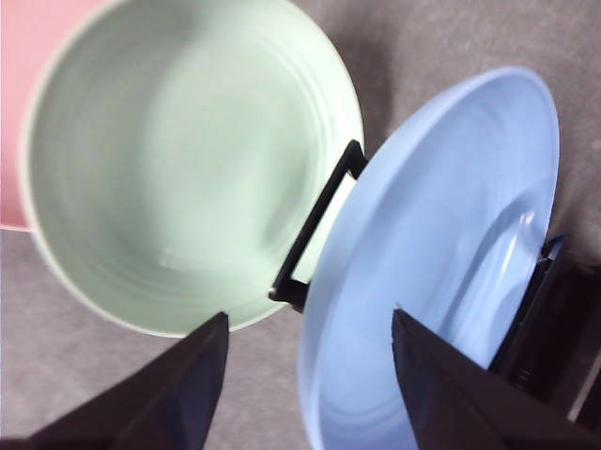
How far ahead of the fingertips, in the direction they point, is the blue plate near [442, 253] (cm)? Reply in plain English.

In the pointing direction, the distance still to close between the jaws and the blue plate near [442, 253] is 8.5 cm.

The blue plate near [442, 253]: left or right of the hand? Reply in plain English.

To grasp the blue plate near [442, 253], the jaws have to slide right.

